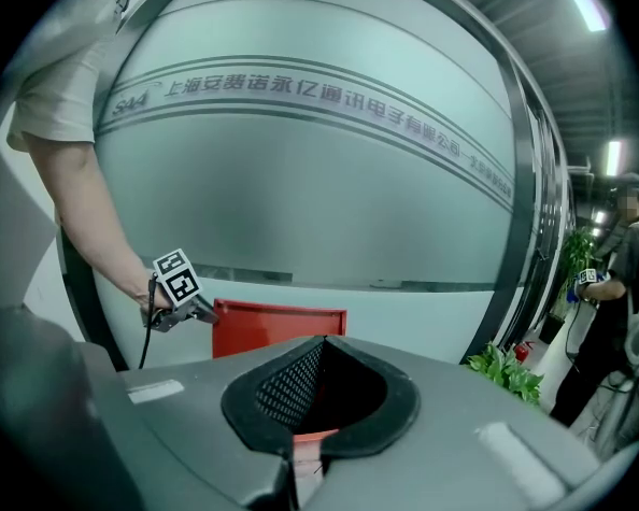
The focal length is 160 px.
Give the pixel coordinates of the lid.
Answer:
(280, 328)

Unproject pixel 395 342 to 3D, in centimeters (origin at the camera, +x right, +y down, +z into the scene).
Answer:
(30.7, 35.6, 57.7)

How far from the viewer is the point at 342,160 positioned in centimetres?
39.2

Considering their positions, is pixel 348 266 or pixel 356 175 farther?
pixel 348 266

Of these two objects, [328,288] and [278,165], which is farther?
[328,288]

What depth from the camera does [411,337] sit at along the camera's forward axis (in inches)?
23.19

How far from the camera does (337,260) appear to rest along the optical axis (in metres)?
0.46

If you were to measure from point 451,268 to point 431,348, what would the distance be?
425 millimetres

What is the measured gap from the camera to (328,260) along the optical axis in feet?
1.50

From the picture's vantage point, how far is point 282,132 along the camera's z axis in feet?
1.15

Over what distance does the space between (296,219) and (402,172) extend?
1.141 feet

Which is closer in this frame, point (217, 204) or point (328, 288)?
point (217, 204)

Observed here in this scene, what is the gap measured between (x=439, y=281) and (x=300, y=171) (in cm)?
64.1

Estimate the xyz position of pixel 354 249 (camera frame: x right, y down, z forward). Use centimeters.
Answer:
(10.1, -1.9, 46.2)

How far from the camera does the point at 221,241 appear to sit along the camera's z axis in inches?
15.51

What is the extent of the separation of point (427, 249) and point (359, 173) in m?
0.35

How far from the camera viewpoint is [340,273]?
47.5 centimetres

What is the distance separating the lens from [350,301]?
0.50 metres
